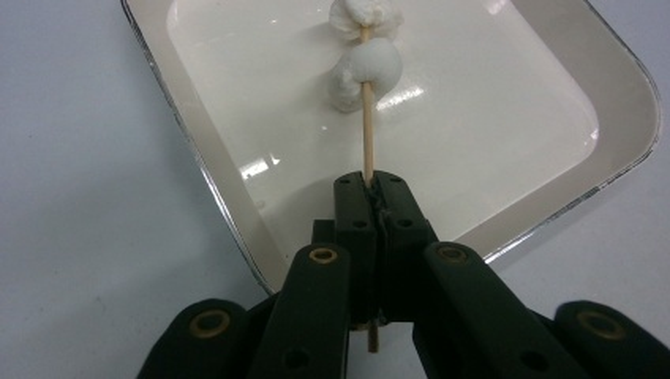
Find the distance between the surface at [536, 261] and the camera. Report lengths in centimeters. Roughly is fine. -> Around 12 cm.
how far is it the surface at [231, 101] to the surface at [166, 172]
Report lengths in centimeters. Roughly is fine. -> My estimate is 3 cm.
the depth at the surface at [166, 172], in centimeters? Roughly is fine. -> Depth: 11 cm.
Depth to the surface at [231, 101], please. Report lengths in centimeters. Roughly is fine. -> The surface at [231, 101] sits about 12 cm away.
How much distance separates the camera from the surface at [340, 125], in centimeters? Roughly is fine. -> Its depth is about 12 cm.
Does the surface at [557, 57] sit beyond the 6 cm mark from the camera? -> Yes
